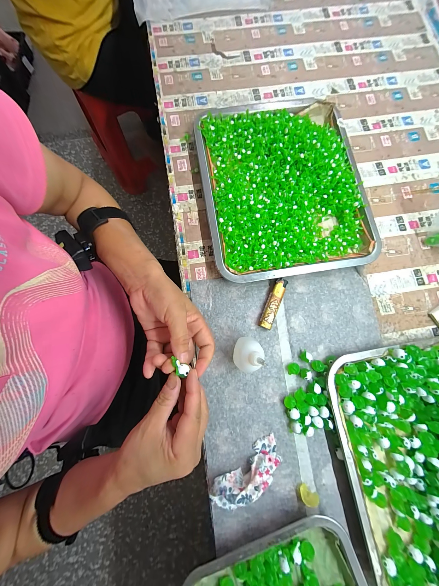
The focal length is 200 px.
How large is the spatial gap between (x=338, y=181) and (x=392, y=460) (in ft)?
1.37

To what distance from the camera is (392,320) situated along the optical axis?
316mm

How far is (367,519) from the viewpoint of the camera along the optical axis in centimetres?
25.0

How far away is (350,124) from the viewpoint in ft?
1.24

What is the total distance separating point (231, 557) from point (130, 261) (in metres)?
0.38

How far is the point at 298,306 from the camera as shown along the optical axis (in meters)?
0.31

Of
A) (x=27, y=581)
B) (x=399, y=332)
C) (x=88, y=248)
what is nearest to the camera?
(x=88, y=248)

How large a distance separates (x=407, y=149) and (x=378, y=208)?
0.14 m

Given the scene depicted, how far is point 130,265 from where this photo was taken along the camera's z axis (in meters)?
0.26

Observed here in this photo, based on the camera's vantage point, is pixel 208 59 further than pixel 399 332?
Yes

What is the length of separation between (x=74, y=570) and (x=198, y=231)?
50.79 inches

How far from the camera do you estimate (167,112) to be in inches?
14.73

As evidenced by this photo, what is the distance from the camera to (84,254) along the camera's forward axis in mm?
274

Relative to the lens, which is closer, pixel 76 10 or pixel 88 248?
pixel 88 248

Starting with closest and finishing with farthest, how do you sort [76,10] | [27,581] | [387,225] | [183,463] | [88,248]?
[183,463]
[88,248]
[387,225]
[76,10]
[27,581]

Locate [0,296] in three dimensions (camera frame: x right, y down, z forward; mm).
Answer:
(-167, 3, 154)

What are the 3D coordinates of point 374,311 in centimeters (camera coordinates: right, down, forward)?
(24.3, 3.0, 31.6)

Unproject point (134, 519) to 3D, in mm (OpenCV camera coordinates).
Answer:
(-334, 889, 791)

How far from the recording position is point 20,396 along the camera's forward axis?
7.52 inches

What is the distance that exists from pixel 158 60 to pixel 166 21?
0.361ft

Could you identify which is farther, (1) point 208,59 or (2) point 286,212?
(1) point 208,59

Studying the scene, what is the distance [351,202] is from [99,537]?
1341 millimetres

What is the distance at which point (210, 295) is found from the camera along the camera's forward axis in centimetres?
31.0
